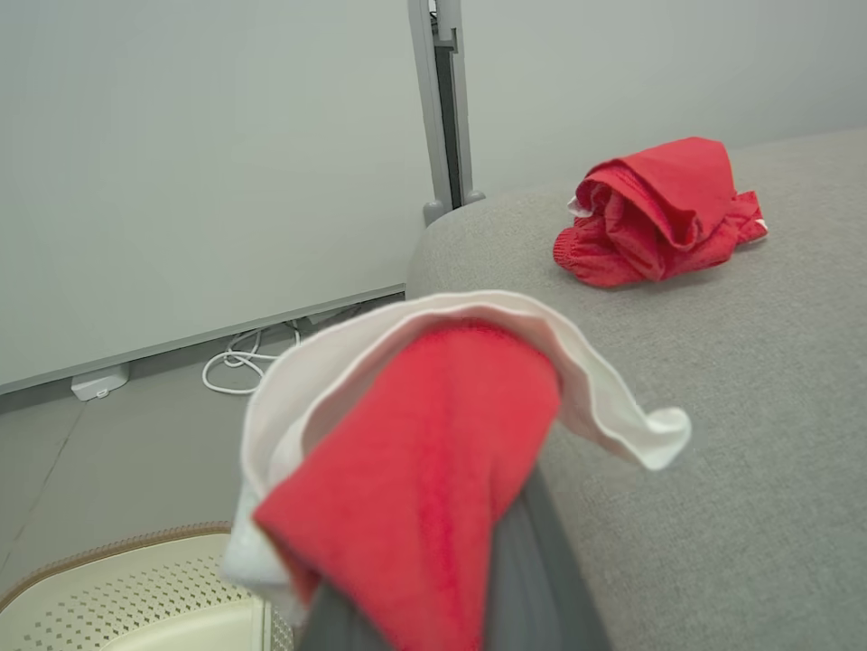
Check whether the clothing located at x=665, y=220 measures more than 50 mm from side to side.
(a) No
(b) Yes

(b) Yes

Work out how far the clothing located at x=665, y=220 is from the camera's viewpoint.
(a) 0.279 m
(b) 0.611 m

(a) 0.279 m

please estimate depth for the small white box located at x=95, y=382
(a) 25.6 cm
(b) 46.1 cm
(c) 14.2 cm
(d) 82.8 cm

(d) 82.8 cm

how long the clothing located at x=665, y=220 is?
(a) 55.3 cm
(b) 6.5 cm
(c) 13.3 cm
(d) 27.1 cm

(c) 13.3 cm

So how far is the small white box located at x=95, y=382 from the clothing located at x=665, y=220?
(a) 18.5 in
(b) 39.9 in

(b) 39.9 in

